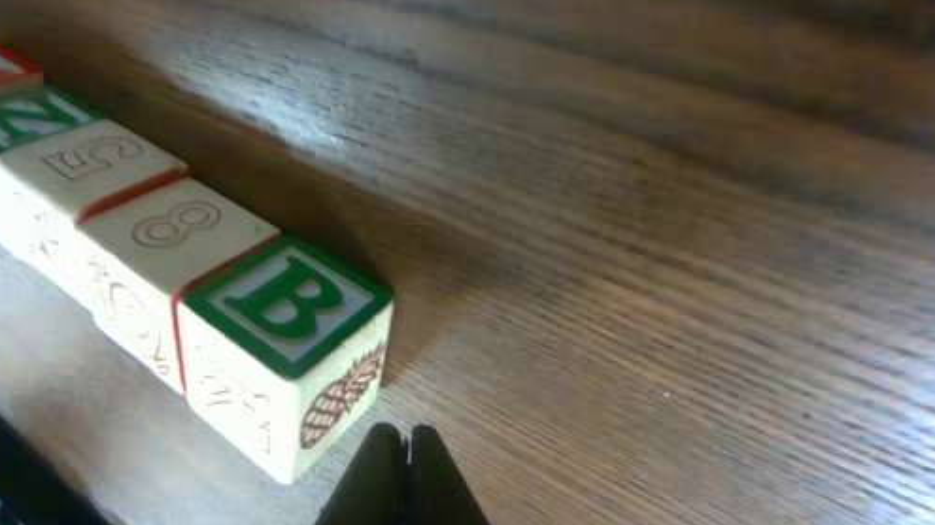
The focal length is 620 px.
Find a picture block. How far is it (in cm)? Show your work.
Location: (286, 318)
Edge pixels: (209, 419), (356, 272)
Apparent size = √((356 - 209)² + (419 - 272)²) = 208 px
Physical size ≈ 4.0 cm
Depth = focal length · physical size / apparent size = 620 · 4.0 / 208 = 11.9 cm
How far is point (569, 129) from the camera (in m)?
0.08
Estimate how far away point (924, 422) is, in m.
0.07
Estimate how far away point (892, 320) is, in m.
0.07
